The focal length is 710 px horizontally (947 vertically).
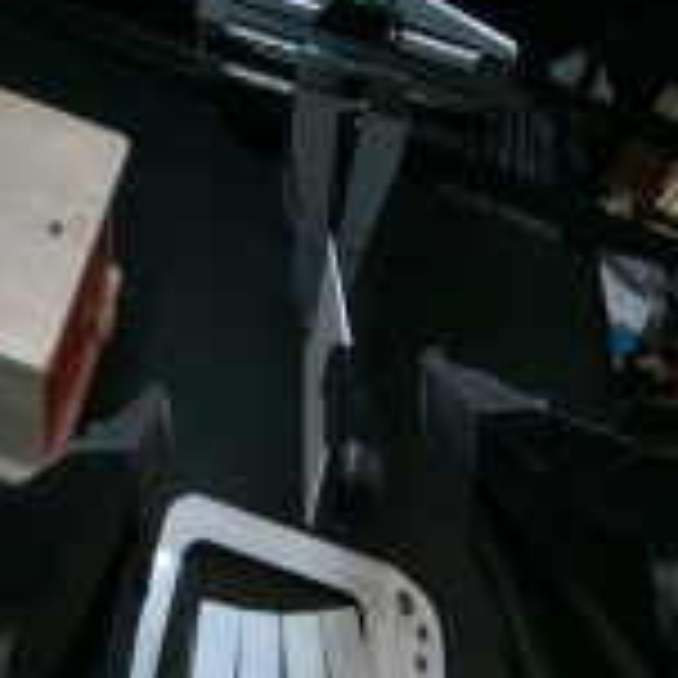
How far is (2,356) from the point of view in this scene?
0.37m

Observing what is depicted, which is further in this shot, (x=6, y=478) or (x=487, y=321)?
(x=487, y=321)

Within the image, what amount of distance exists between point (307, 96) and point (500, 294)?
1.141ft

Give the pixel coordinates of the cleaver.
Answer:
[321, 280]

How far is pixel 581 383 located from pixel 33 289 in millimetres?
459

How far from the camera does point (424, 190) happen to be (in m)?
0.70

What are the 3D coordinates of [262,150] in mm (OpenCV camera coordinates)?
(-73, -134, 659)

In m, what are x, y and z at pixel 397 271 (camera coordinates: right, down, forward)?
(0.051, -0.046, 0.635)

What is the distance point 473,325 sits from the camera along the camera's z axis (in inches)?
24.79

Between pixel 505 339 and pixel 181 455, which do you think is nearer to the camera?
pixel 181 455

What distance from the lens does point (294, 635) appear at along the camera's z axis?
38.3 cm

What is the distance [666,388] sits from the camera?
873mm

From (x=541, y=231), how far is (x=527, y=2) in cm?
23.3

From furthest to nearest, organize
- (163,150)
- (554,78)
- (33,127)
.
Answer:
(554,78), (163,150), (33,127)

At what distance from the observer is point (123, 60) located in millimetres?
667

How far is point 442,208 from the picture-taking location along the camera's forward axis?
2.263 feet

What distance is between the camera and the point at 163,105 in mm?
653

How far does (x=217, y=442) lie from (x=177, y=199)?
18.4cm
